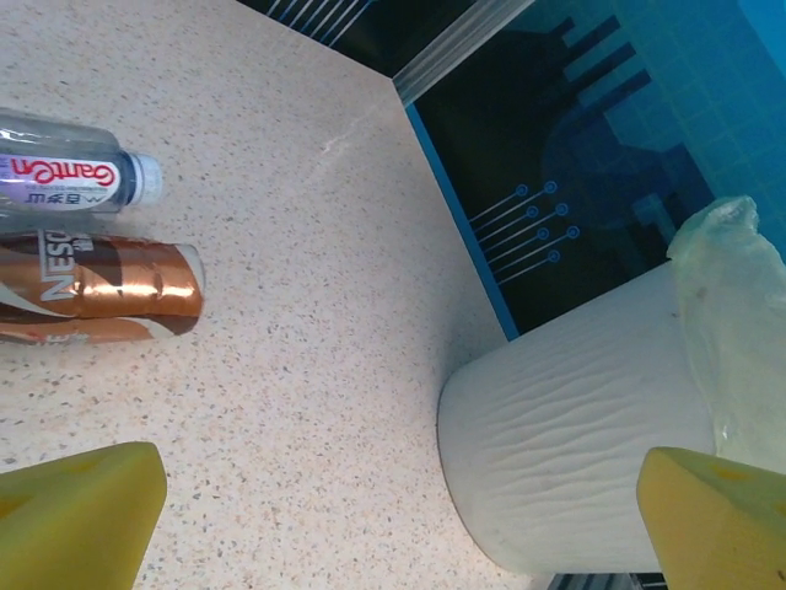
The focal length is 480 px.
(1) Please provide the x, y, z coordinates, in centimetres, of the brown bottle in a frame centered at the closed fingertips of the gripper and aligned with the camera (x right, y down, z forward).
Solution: (-15.0, -3.7, 12.6)
